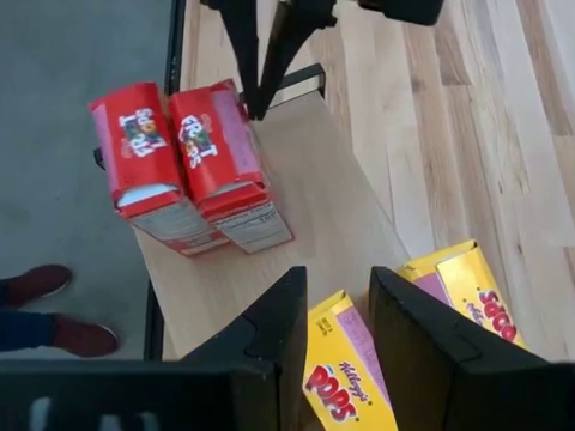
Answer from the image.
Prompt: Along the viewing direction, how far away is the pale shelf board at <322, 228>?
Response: approximately 315mm

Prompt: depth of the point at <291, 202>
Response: approximately 323mm

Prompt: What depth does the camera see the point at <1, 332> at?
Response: approximately 891mm

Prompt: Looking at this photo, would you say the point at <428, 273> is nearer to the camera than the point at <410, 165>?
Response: yes

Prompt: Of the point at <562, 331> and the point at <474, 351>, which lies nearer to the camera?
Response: the point at <474, 351>

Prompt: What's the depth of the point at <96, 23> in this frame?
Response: approximately 1727mm

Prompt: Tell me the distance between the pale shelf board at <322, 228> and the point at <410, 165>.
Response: approximately 228mm

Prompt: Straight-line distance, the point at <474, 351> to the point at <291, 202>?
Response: approximately 267mm

